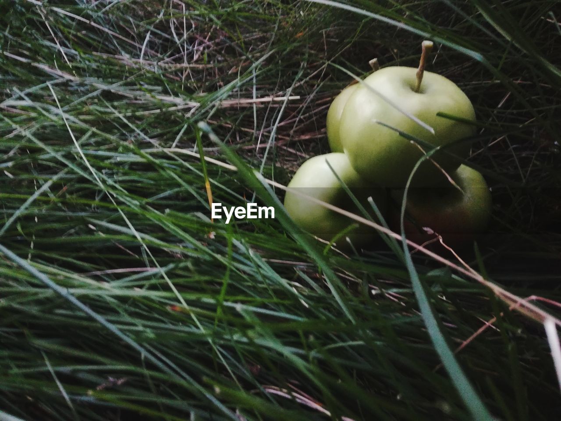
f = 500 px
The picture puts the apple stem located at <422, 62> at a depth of 25.1 cm.
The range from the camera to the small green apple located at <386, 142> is 24.6 cm.
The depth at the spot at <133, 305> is 24.0 cm.
